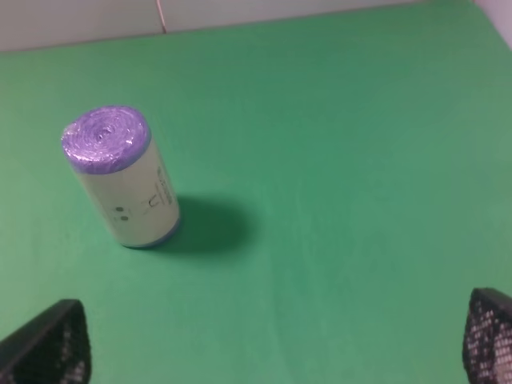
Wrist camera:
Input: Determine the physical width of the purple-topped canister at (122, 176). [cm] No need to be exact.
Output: 6 centimetres.
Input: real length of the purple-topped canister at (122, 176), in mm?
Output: 125 millimetres.
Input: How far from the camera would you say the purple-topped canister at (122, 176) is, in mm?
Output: 355 millimetres.
